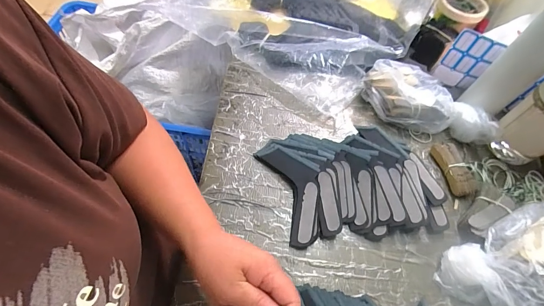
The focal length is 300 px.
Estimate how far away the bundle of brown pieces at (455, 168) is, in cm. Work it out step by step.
Edge pixels: (439, 143), (468, 196)
Real size ≈ 9.5 cm
Size in the image = √((468 − 439)² + (196 − 143)²) = 60 px
Depth = focal length × real size / size in the image = 300 × 9.5 / 60 = 47.5 cm
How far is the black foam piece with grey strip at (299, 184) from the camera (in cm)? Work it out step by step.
Edge pixels: (268, 143), (309, 246)
Real size ≈ 16.0 cm
Size in the image = √((309 − 268)² + (246 − 143)²) = 111 px
Depth = focal length × real size / size in the image = 300 × 16.0 / 111 = 43.2 cm
